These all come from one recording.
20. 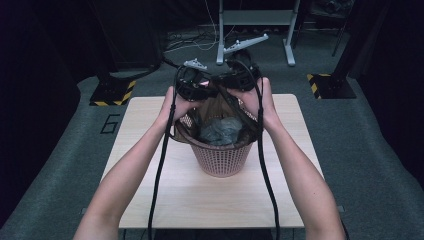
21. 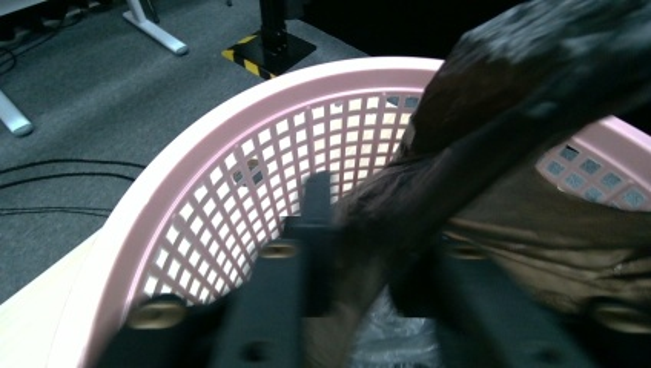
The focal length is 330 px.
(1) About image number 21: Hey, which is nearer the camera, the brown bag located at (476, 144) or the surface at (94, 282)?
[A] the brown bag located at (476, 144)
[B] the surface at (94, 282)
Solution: [A]
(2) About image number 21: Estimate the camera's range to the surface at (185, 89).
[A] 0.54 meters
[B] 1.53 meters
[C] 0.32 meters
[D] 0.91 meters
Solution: [B]
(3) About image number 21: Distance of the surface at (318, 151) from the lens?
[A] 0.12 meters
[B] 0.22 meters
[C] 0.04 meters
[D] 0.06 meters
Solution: [B]
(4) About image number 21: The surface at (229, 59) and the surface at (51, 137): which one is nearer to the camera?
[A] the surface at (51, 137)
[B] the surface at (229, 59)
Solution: [A]
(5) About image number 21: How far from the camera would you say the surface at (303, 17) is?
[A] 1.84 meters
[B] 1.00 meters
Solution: [A]
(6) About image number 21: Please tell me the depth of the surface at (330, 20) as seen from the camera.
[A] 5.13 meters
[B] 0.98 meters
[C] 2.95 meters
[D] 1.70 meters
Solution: [D]
